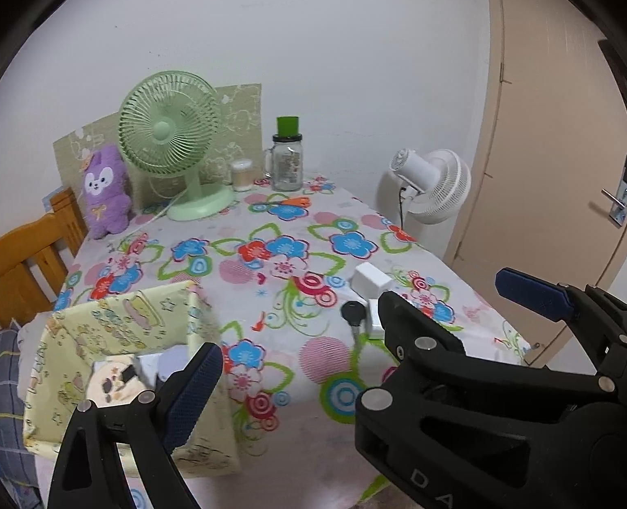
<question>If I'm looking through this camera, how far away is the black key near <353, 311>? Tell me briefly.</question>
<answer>Roughly 301mm from the viewpoint.</answer>
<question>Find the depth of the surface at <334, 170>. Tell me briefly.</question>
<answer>793mm or so.</answer>
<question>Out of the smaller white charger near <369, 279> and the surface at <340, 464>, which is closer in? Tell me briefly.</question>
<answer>That would be the surface at <340, 464>.</answer>
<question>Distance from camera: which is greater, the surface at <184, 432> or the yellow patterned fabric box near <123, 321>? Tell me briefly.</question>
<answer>The yellow patterned fabric box near <123, 321> is more distant.</answer>
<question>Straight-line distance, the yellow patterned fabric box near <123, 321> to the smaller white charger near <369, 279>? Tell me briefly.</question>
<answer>Roughly 284mm in a straight line.</answer>
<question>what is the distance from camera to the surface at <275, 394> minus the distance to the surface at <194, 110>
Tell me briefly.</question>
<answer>I'd say -131mm.</answer>
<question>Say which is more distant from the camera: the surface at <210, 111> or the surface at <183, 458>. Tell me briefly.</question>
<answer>The surface at <210, 111> sits farther back.</answer>
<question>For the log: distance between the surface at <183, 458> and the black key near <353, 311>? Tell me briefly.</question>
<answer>It comes to 247mm.</answer>
